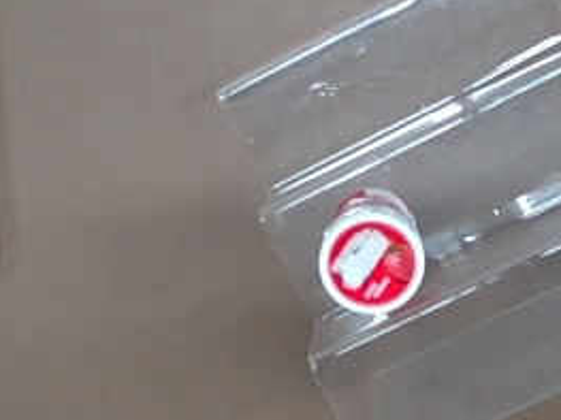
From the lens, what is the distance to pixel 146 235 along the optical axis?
604 millimetres

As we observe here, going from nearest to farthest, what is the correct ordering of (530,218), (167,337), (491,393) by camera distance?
1. (491,393)
2. (530,218)
3. (167,337)

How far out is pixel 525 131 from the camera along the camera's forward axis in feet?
1.824

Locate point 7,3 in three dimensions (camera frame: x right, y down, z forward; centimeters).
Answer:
(-17.8, -13.7, 58.4)

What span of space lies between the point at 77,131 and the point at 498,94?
0.284 metres

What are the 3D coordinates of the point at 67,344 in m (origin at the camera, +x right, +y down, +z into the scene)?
(-0.149, 0.095, 0.628)

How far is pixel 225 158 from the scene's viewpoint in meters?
0.584

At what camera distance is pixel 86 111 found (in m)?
0.591

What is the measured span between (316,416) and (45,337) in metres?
0.200

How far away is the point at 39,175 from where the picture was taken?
60.4 cm

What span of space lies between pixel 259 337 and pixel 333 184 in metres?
0.126

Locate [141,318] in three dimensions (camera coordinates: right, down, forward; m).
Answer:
(-0.097, 0.077, 0.618)

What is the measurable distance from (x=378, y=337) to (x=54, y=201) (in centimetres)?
24.2

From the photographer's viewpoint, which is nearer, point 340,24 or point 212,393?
point 340,24

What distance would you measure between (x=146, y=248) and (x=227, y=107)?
115mm

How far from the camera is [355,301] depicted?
1.358 feet

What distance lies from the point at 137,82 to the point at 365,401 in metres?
0.262

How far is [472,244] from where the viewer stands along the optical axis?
1.882 ft

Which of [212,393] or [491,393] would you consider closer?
[491,393]

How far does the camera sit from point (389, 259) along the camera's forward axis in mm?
407

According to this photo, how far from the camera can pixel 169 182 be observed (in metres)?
0.593

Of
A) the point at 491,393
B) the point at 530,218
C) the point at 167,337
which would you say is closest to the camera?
the point at 491,393
